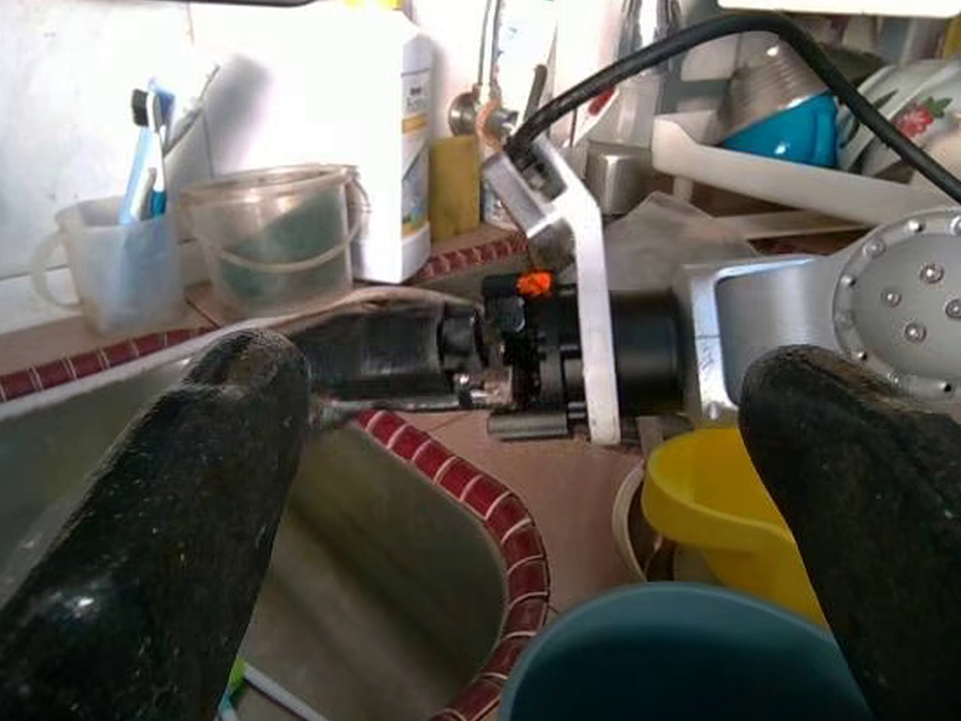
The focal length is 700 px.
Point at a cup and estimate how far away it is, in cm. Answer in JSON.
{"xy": [127, 275], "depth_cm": 44.0}
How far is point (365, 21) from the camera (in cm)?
48.9
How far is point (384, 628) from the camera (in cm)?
40.7
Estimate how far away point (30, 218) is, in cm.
44.8
